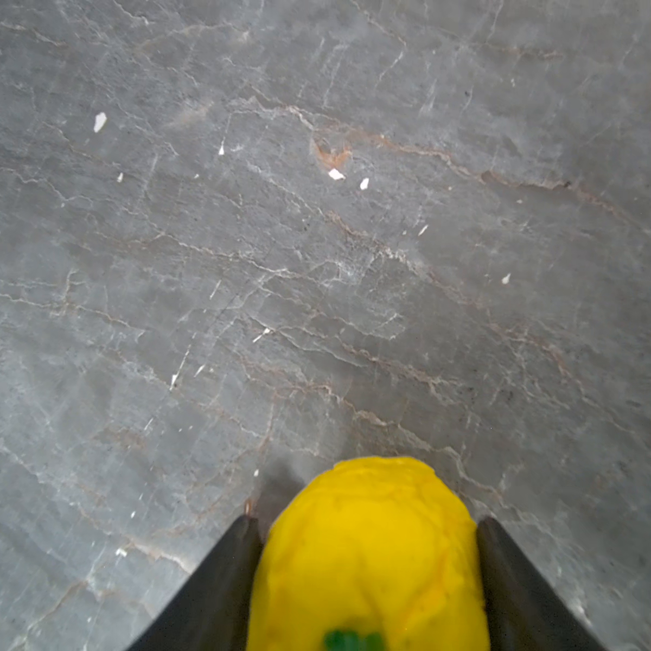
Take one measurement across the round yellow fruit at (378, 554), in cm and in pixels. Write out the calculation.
Physical size ≈ 5.1 cm
Edge pixels: (262, 554), (477, 554)
Size in pixels = 477 − 262 = 215 px
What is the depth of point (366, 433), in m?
0.14
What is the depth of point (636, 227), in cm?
14.3
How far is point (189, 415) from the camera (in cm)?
15.6
